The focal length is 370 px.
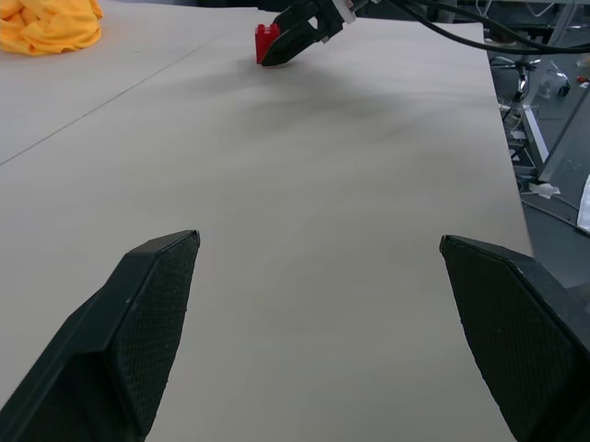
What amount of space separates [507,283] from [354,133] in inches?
10.93

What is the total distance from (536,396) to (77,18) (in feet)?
2.131

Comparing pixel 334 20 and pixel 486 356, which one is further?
pixel 334 20

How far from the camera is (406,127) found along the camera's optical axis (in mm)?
344

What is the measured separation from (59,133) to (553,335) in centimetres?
40.1

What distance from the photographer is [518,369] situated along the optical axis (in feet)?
0.221

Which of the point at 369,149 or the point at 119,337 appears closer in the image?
the point at 119,337

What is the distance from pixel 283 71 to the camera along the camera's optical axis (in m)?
0.451

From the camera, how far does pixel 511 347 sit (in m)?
0.070

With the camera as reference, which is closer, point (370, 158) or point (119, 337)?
point (119, 337)

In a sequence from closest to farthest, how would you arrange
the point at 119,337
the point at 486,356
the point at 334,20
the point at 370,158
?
the point at 119,337 < the point at 486,356 < the point at 370,158 < the point at 334,20

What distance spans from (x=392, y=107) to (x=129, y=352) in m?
0.369

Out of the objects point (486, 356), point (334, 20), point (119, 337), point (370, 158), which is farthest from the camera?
point (334, 20)

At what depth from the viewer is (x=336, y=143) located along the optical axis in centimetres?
32.0

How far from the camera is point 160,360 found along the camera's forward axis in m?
0.073

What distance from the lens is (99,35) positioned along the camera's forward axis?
56.3 centimetres

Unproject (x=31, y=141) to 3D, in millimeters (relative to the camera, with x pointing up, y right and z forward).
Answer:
(75, -244, 332)

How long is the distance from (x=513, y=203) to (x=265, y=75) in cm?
31.5

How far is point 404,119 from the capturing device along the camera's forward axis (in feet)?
1.172

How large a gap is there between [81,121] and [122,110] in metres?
0.040

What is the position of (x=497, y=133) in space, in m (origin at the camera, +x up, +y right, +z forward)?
(0.083, 0.190, 0.338)

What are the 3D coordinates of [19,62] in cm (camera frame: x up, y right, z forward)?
(22.7, -38.8, 50.5)

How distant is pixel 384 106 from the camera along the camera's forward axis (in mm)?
377
